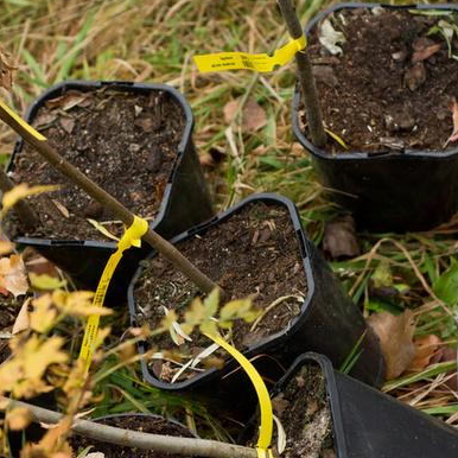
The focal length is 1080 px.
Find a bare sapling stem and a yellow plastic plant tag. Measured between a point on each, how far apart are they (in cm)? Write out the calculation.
Bare sapling stem: at (56, 159), depth ≈ 83.3 cm
Yellow plastic plant tag: at (105, 284), depth ≈ 95.4 cm
Difference in the image plane ≈ 10.3 cm
Depth difference = 95.4 − 83.3 = 12.1 cm
Distance = √(difference in the image plane² + depth difference²) = √(10.3² + 12.1²) = 15.9 cm
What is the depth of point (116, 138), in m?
1.246
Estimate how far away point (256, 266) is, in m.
1.057
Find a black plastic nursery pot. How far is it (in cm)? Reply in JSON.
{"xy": [298, 334], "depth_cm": 97.8}
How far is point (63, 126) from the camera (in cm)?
127.1
